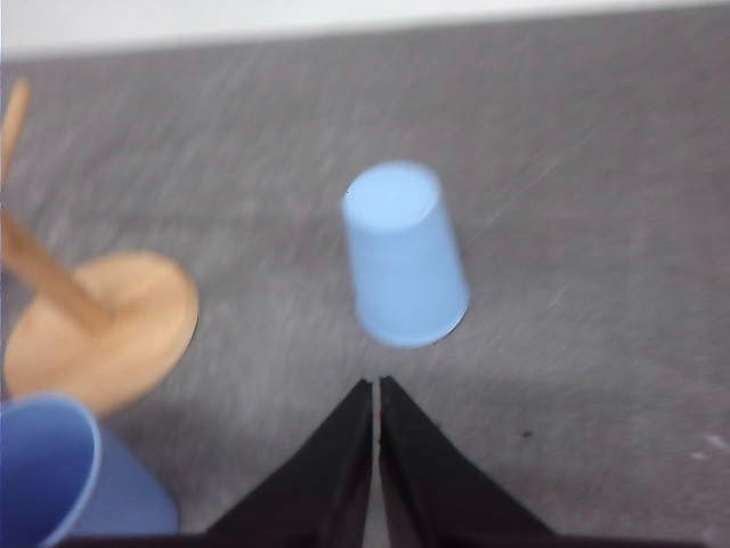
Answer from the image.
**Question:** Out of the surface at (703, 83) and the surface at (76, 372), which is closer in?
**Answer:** surface at (76, 372)

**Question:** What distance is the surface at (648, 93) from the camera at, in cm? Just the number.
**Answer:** 49.2

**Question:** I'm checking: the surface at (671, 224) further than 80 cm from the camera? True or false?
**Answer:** false

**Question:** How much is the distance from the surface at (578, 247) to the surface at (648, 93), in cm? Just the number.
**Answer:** 20.8

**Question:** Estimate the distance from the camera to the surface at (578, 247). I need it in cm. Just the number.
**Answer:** 39.3

